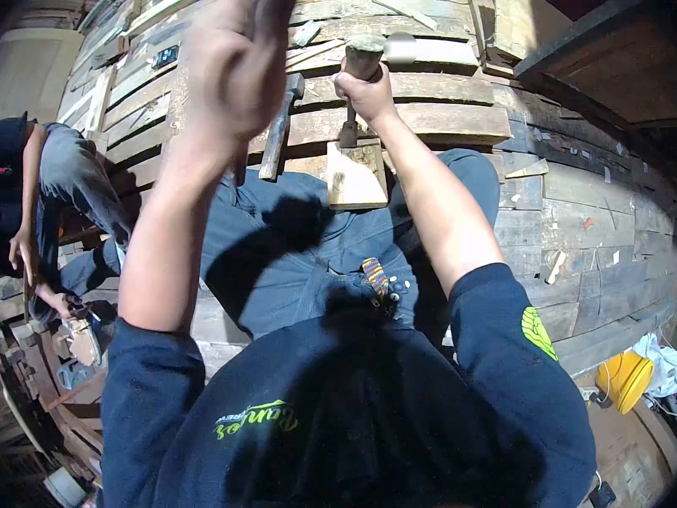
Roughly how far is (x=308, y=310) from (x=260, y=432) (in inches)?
11.26

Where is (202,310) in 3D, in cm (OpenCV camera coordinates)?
(-39.0, 16.0, 66.5)

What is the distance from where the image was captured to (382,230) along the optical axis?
458mm

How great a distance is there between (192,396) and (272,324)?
0.255 meters

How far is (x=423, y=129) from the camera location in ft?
1.605

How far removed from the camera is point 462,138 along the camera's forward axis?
50.6 centimetres

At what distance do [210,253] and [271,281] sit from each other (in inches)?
4.56

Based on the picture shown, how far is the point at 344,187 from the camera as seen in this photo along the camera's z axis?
46.5 cm

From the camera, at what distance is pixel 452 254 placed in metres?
0.273

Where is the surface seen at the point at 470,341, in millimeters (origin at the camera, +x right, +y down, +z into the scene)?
(128, 84, 220)

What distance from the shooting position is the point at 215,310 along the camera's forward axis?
2.133 feet

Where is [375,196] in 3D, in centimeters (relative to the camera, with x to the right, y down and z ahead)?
(6.6, -10.2, 45.3)

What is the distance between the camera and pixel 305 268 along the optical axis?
1.487 feet

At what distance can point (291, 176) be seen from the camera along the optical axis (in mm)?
520

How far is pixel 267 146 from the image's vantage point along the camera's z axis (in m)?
0.465

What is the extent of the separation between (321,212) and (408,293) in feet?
0.752

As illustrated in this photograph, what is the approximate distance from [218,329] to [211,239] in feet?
1.232
